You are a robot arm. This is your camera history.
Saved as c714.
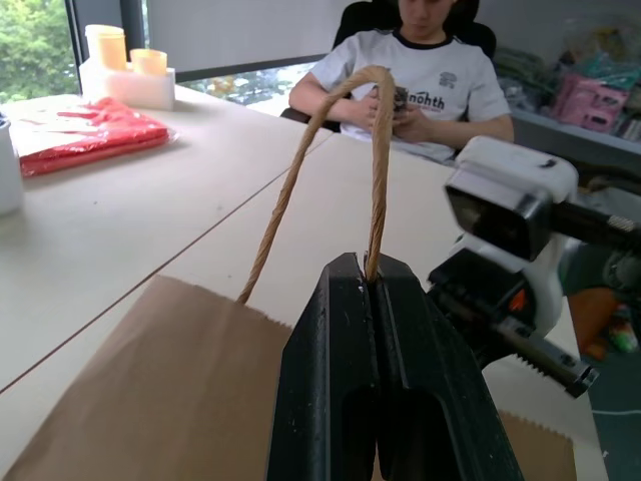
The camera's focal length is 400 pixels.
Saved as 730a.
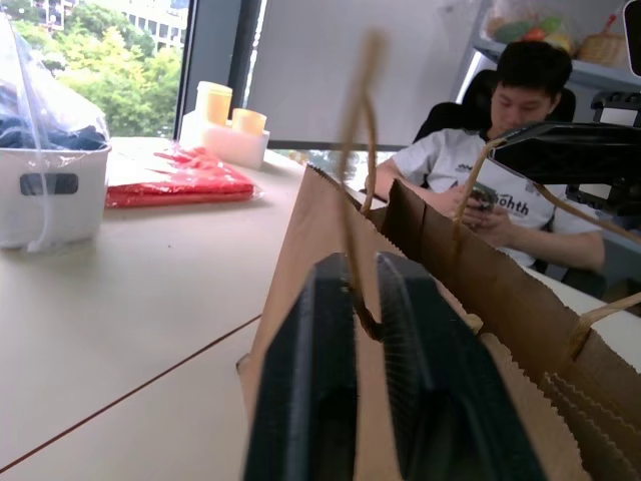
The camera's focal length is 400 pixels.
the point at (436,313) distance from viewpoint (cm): 7.1
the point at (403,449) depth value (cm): 6.8
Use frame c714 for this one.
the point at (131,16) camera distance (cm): 92.0
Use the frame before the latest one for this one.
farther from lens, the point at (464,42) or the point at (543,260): point at (464,42)
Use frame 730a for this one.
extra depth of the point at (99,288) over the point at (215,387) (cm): 5.5
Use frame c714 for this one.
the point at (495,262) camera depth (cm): 20.7
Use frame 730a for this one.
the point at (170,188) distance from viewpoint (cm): 46.8
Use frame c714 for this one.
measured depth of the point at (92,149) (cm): 49.4
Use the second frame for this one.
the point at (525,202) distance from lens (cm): 103.8
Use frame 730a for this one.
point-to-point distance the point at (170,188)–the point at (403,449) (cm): 45.4
